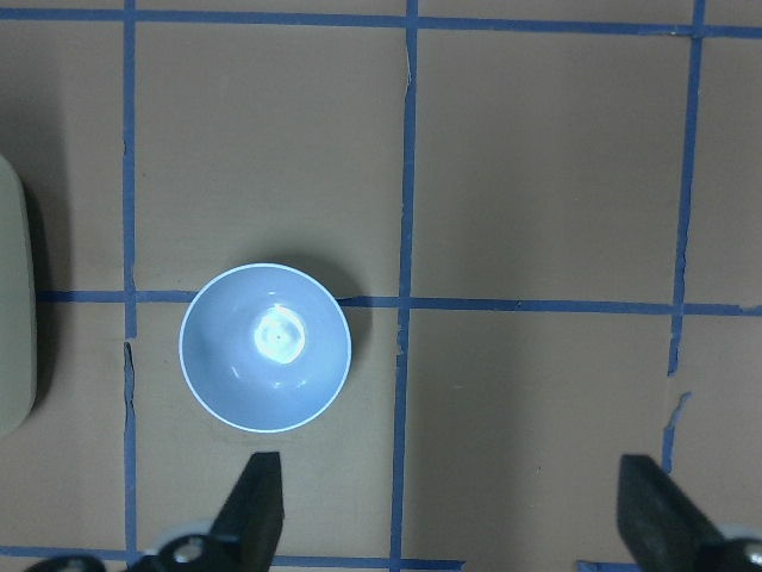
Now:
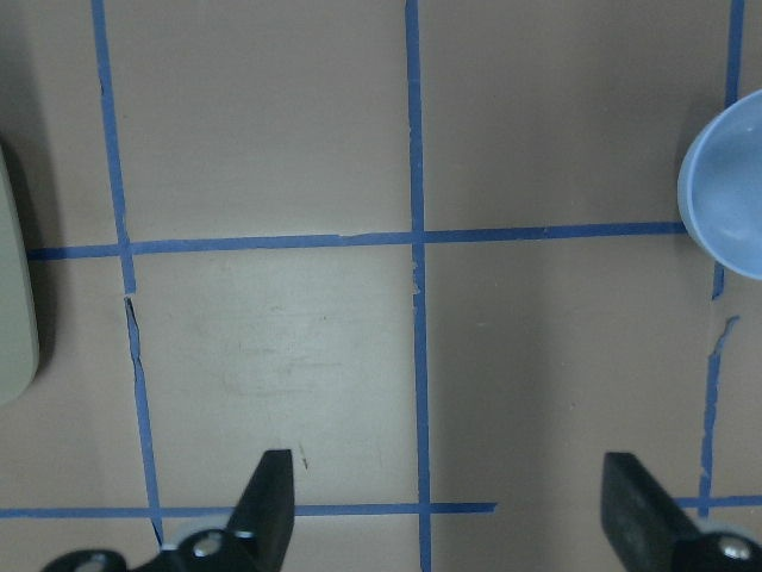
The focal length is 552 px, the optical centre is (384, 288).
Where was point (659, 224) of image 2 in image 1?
[621, 304]
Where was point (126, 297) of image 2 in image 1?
[126, 342]
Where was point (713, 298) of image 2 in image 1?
[669, 374]
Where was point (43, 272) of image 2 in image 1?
[49, 313]
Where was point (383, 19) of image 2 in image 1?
[385, 109]
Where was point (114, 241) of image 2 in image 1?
[121, 288]
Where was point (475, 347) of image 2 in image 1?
[451, 408]
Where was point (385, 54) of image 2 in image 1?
[384, 139]
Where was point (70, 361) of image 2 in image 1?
[64, 400]
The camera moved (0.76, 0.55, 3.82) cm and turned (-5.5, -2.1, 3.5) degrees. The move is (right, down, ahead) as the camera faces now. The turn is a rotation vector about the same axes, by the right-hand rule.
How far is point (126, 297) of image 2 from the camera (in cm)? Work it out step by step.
In image 1: (126, 342)
Lens distortion: small
Without the rotation = (126, 342) rotated by (5.5, 2.1, -3.5) degrees = (154, 303)
Shift in x = 154 - 126 = 28 px
Pixels from centre = 154 - 384 = -230 px
Depth = (focal length * move right - pixels from centre * move ahead) / shift = (552 * 0.76 - (-230) * 3.82) / 28 = (419.52 - (-878.6)) / 28 = 1298.12 / 28 = 46.4 cm
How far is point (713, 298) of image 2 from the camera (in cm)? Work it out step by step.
In image 1: (669, 374)
Lens distortion: small
Without the rotation = (669, 374) rotated by (5.5, 2.1, -3.5) degrees = (696, 303)
Shift in x = 696 - 713 = -17 px
Pixels from centre = 696 - 384 = 312 px
Depth = (focal length * move right - pixels from centre * move ahead) / shift = (552 * 0.76 - 312 * 3.82) / (-17) = (419.52 - 1191.84) / (-17) = -772.32 / (-17) = 45.4 cm
